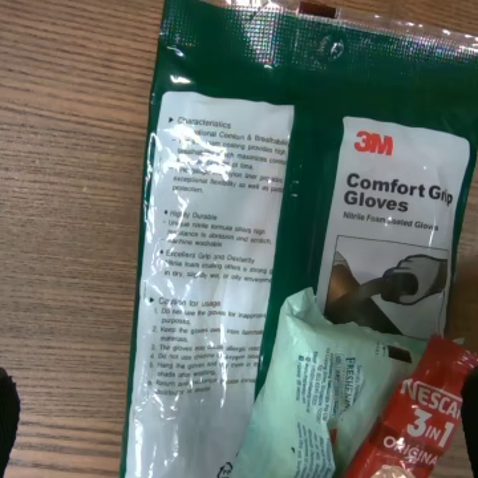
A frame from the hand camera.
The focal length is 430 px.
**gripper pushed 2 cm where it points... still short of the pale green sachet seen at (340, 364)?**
Yes

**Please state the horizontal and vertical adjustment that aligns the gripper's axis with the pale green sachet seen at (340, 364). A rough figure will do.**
Right: 3 cm, down: 3 cm

